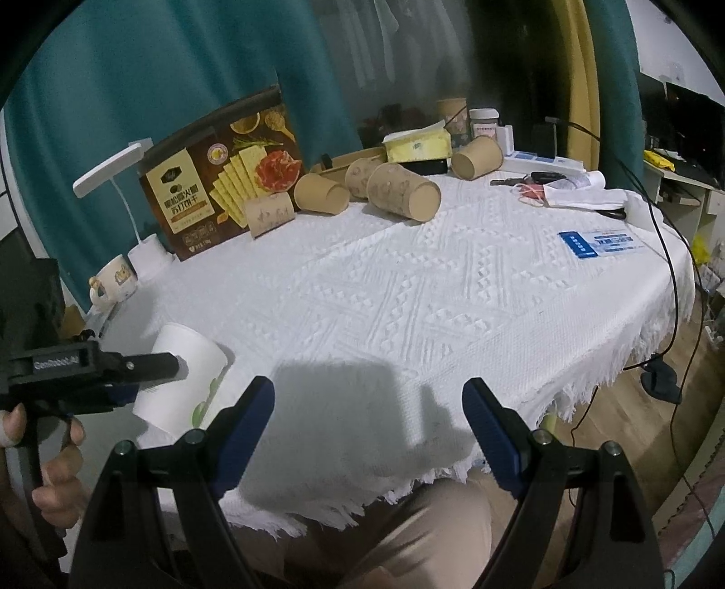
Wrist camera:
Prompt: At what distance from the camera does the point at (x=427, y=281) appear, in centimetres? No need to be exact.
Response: 26 cm.

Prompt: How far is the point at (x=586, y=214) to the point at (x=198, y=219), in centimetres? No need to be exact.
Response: 66 cm.

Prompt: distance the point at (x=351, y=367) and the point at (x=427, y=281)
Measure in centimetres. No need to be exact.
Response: 11 cm.

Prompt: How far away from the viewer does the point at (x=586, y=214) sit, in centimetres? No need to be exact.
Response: 27 cm.

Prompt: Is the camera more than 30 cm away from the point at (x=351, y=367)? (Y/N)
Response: N.

